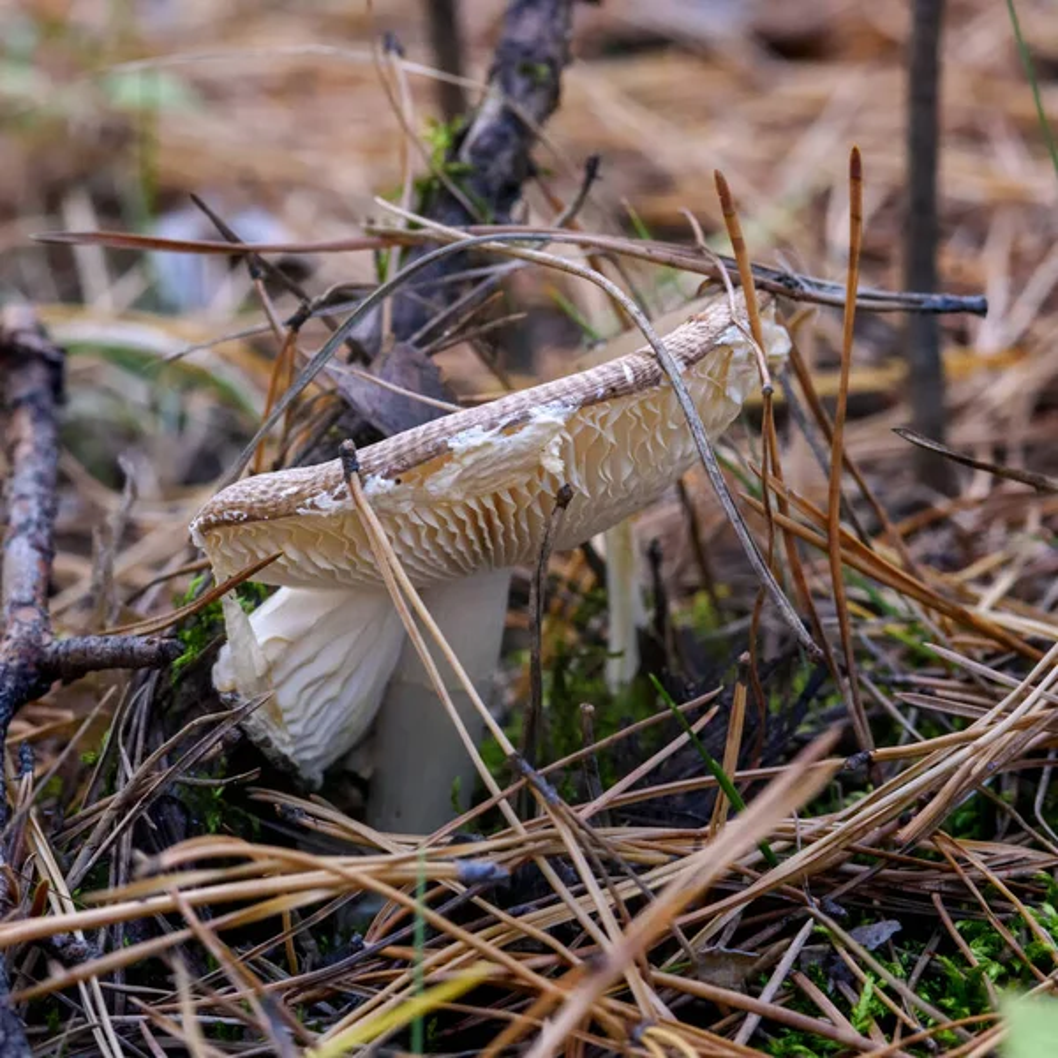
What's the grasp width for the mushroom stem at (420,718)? 1.3 centimeters
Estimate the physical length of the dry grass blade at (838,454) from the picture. 7.0 centimeters
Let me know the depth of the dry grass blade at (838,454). 19.9 centimeters
